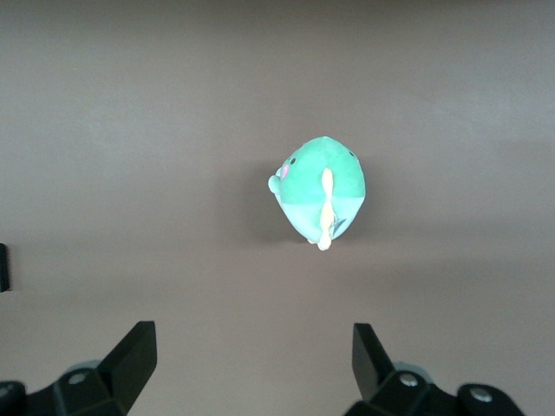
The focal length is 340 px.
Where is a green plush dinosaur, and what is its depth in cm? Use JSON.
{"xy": [318, 188], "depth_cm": 36.9}
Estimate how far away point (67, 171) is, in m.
0.555
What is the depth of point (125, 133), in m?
0.545
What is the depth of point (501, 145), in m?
0.534
